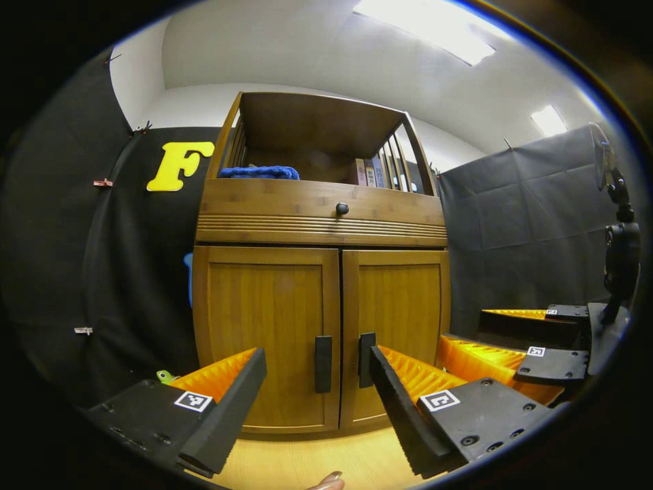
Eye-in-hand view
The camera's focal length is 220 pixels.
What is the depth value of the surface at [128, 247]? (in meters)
Approx. 0.626 m.
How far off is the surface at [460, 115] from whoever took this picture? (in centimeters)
Approx. 176.5 cm.
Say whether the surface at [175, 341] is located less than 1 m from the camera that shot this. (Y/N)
Y.
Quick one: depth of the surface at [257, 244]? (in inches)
Approx. 15.4 in.
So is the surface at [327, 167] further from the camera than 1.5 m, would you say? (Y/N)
N.
